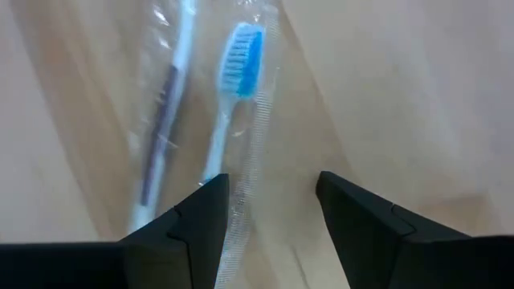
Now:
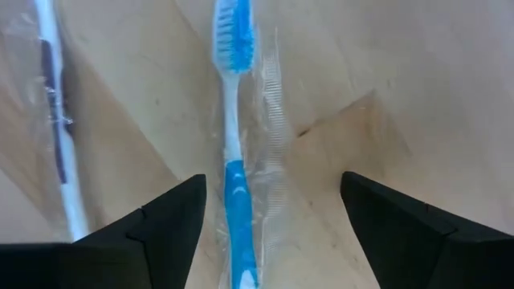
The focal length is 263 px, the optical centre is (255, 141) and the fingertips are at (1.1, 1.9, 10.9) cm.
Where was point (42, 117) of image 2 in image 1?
[146, 134]
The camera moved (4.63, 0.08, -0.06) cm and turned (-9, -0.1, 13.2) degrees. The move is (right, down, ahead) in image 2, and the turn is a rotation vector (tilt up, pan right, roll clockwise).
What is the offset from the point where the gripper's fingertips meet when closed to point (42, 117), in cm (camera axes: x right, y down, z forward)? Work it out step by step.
Match in image 1: (146, 134)
Lens distortion: small
Without the rotation = (146, 134) rotated by (9, 0.1, -13.2) degrees = (142, 118)
Parallax in x = 142 - 42 = 100 px
Pixels from centre = 142 - 255 = -113 px
Depth = (focal length * move right - pixels from centre * move ahead) / parallax = (263 * 4.63 - (-113) * (-0.06)) / 100 = (1217.69 - 6.78) / 100 = 1210.91 / 100 = 12.1 cm
Right of the camera = (x - centre x) * depth / focal length = (42 - 255) * 12.1 / 263 = -9.8 cm
Down from the camera = (y - centre y) * depth / focal length = (117 - 141) * 12.1 / 263 = -1.1 cm
Offset = (right, down, depth) - fingertips = (-9.8, -1.1, 12.1) - (1.1, 1.9, 10.9) = (-10.9, -3.0, 1.2) cm
Between the fingers? no
